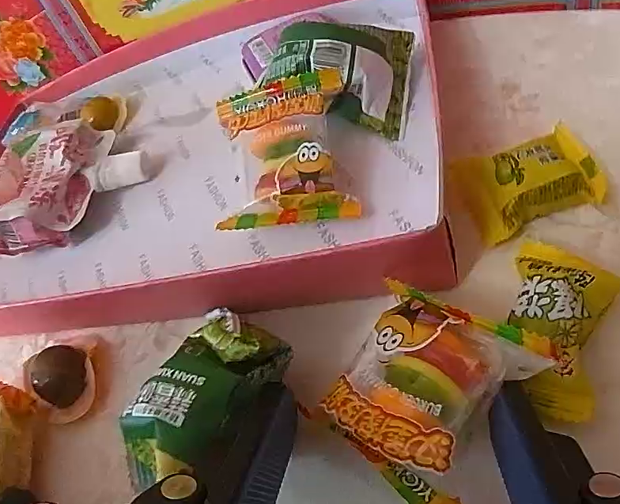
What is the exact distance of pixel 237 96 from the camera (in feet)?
0.596

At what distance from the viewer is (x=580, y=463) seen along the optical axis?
74 mm

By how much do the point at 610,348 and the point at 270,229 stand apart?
12.2 centimetres

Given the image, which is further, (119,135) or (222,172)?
(119,135)

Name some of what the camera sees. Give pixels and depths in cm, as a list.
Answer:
- green packet (194,401): 11.5 cm

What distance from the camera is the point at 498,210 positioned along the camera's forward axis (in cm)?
13.9

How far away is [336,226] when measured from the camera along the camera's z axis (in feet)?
0.554

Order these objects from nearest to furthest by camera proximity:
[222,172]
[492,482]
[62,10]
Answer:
1. [492,482]
2. [222,172]
3. [62,10]

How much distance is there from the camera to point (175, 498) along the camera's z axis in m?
0.076

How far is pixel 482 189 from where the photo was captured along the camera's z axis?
0.473 ft

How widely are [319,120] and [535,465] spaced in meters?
0.129

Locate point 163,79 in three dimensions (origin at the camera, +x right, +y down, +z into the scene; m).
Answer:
(-0.094, -0.105, 0.279)

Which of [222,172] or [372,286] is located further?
[222,172]

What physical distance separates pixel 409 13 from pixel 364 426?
0.203m

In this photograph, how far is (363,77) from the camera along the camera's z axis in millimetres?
174

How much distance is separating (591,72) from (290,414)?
0.181 meters

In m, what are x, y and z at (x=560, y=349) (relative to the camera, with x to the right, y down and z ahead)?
(0.060, 0.024, 0.105)

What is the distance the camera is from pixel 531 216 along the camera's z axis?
141mm
